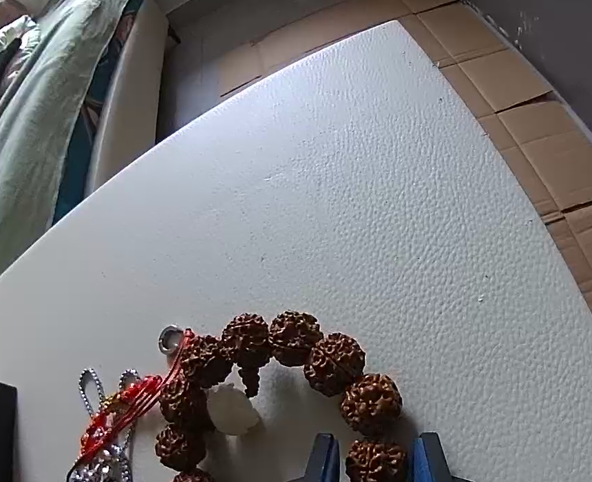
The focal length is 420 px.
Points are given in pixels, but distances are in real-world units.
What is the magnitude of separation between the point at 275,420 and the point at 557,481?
96 mm

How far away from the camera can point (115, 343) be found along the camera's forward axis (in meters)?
0.197

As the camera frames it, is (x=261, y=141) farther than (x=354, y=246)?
Yes

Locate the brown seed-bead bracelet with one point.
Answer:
[333, 363]

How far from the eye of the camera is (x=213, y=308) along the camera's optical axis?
17.6 centimetres

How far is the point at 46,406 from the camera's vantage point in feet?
0.674

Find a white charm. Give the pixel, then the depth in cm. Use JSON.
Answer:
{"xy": [233, 411], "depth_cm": 13.5}

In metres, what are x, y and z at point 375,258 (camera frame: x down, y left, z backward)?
(0.006, -0.029, -0.152)

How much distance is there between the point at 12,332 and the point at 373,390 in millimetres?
276

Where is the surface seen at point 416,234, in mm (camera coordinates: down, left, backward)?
(-3, -43, -149)

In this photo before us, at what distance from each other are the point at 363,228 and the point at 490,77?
76.8 centimetres

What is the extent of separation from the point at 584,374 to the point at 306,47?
3.668 ft

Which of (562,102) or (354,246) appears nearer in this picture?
(354,246)

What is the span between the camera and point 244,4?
4.559 feet

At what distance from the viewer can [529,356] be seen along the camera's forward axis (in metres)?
0.110

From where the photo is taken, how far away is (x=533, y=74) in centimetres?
71.9

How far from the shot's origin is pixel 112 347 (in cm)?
19.7

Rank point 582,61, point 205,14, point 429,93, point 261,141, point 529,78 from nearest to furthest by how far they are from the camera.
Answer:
point 429,93 < point 261,141 < point 582,61 < point 529,78 < point 205,14

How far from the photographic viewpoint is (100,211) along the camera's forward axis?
261 millimetres
